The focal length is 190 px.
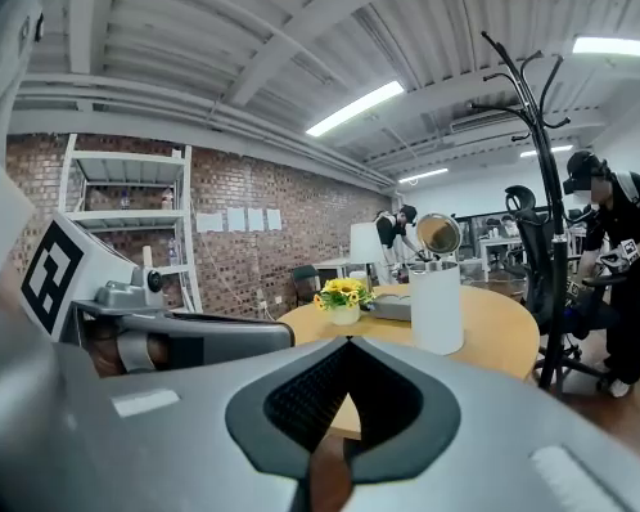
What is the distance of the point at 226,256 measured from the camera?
225.1cm

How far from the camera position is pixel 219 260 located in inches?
86.07

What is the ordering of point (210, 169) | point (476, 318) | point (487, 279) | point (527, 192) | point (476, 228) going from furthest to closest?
point (476, 228)
point (487, 279)
point (210, 169)
point (527, 192)
point (476, 318)

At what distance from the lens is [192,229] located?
6.484ft

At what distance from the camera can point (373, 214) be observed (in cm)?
478.4

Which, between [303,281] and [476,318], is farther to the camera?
[303,281]

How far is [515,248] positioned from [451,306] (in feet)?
13.09

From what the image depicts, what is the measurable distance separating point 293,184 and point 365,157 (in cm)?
194.5

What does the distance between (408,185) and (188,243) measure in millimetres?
4880

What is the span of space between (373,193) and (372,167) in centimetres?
96.1

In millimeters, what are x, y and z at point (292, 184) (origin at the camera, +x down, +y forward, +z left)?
(-1119, 2989, 457)

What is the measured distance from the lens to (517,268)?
5.553ft

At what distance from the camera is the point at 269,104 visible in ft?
7.03

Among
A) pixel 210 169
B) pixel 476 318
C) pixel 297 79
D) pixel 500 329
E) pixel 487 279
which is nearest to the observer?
pixel 500 329

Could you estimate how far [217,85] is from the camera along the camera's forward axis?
1.64m

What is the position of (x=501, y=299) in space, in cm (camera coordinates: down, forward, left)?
(18.9, 56.8, -71.2)

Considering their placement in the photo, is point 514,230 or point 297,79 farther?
point 514,230

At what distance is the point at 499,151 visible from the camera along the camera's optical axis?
287.6cm

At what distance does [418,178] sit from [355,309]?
4641 millimetres

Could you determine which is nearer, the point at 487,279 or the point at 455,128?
the point at 455,128

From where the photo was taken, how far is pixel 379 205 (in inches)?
200.11

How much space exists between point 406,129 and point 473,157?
2120mm

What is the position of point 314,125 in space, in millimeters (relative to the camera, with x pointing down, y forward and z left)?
(-1432, 1905, 106)
